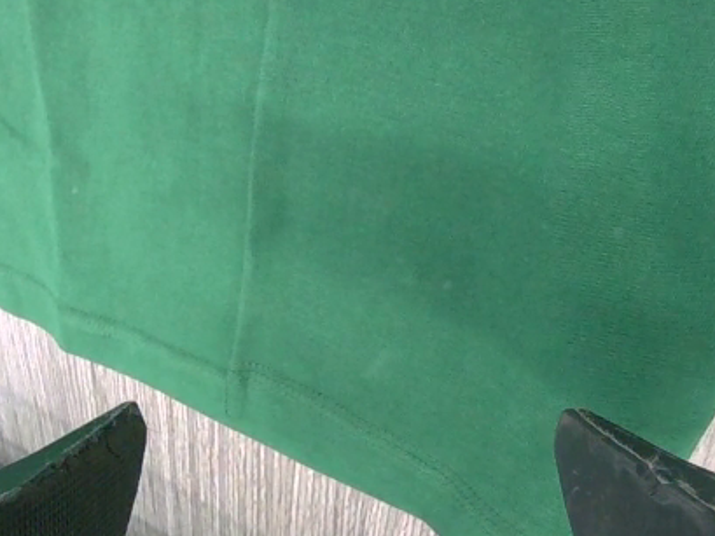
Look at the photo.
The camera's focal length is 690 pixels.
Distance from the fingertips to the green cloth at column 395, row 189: 7 cm.
